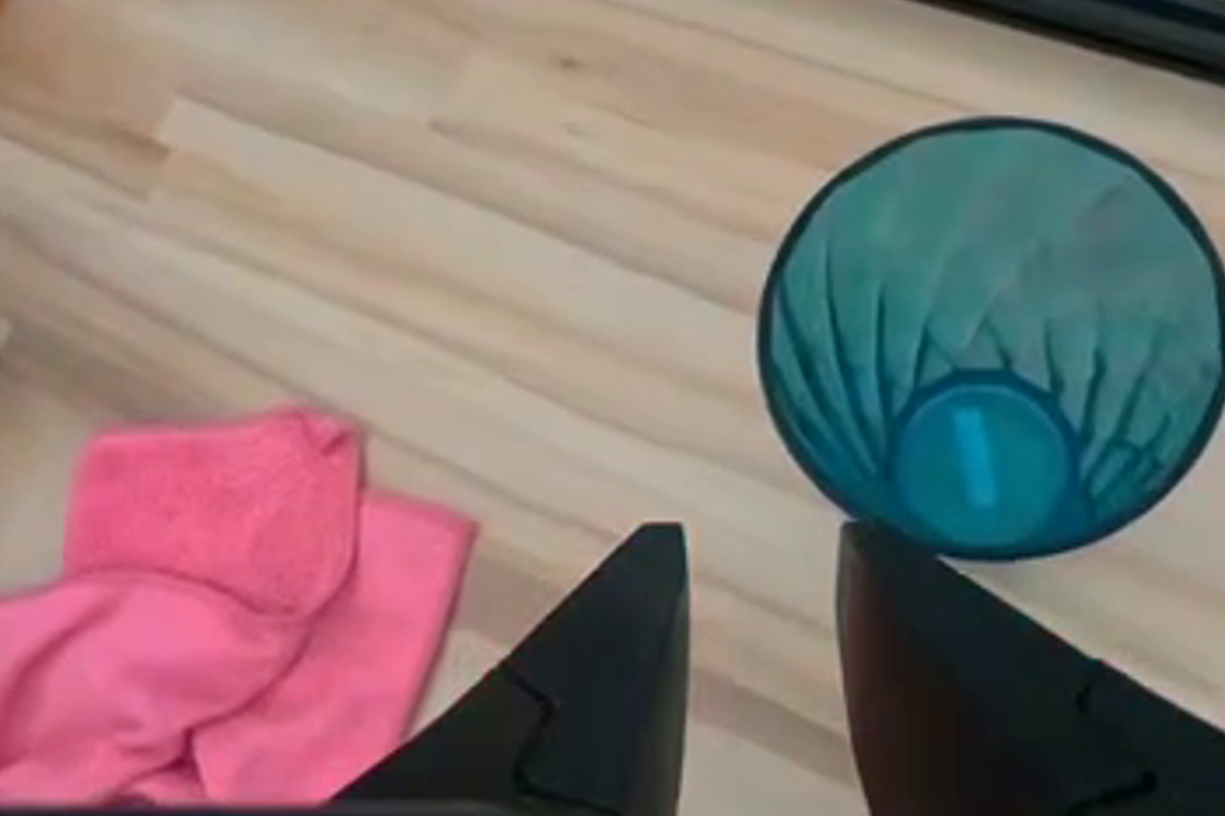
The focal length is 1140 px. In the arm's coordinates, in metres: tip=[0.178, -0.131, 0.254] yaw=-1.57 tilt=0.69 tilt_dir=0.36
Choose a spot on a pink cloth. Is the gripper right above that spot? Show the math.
Pink cloth: at (208, 674)
Going straight down, the gripper lands at: (939, 664)
Gap right in the image ~ -0.250 m
Gap up in the image ~ -0.004 m
Image right, in the arm's axes = (cos(yaw), sin(yaw)) = (cos(-1.57), sin(-1.57)) = (0.001, -1.000)
Image up, in the arm's axes = (-sin(yaw), cos(yaw)) = (1.000, 0.001)
Move = gap right * image right + gap up * image up = -0.250 * (0.001, -1.000) + (-0.004) * (1.000, 0.001) = (-0.004, 0.250) m
Goal = tip + move = (0.178, -0.131) + (-0.004, 0.250) = (0.174, 0.119) m
Length of the move = sqrt((-0.004)**2 + 0.250**2) = 0.250 m
Lined up (within 0.02 m)? 0.250 >= 0.02, so no
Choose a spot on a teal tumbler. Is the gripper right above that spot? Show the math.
Teal tumbler: at (995, 316)
Going straight down, the gripper lands at: (939, 664)
Gap right in the image ~ 0.025 m
Gap up in the image ~ 0.097 m
Image right, in the arm's axes = (cos(yaw), sin(yaw)) = (cos(-1.57), sin(-1.57)) = (0.001, -1.000)
Image up, in the arm's axes = (-sin(yaw), cos(yaw)) = (1.000, 0.001)
Move = gap right * image right + gap up * image up = 0.025 * (0.001, -1.000) + 0.097 * (1.000, 0.001) = (0.097, -0.025) m
Goal = tip + move = (0.178, -0.131) + (0.097, -0.025) = (0.275, -0.156) m
Length of the move = sqrt(0.097**2 + (-0.025)**2) = 0.100 m
Lined up (within 0.02 m)? 0.100 >= 0.02, so no
